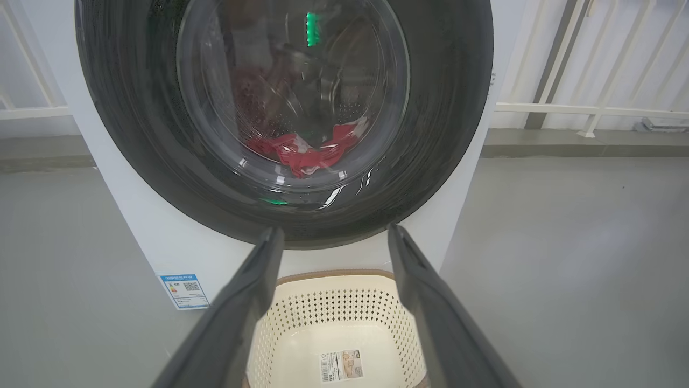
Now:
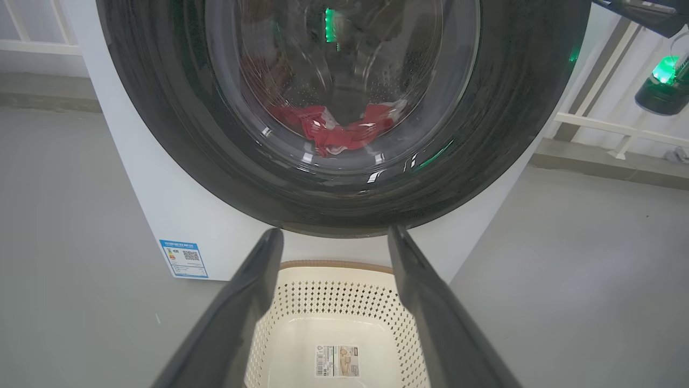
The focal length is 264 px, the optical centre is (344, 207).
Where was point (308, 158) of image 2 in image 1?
[281, 180]
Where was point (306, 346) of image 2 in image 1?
[310, 356]
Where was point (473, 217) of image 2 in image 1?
[443, 212]
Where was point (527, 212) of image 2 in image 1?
[508, 200]
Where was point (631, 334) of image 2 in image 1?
[621, 301]
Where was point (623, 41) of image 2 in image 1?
[570, 29]
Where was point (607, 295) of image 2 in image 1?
[594, 266]
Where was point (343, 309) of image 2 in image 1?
[341, 316]
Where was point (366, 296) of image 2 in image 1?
[360, 300]
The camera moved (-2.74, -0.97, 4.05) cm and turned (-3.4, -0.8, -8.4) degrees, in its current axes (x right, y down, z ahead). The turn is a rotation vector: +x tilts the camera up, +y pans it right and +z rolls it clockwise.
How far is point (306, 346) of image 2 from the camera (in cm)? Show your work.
Match in image 1: (310, 356)
Lens distortion: small
Corrected for the turn = (310, 356) rotated by (3.4, 0.8, 8.4) degrees = (295, 330)
Disparity in y = 330 - 346 = -16 px
Pixels from centre = 330 - 207 = 123 px
Depth = (focal length × move down - pixels from centre × move ahead) / disparity = (264 × (-0.97) - 123 × 4.05) / (-16) = (-256.08 - 498.15) / (-16) = -754.23 / (-16) = 47.1 cm
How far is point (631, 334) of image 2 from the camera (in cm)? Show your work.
Match in image 1: (621, 301)
Lens distortion: too large to triangulate
Depth ≈ 61.5 cm
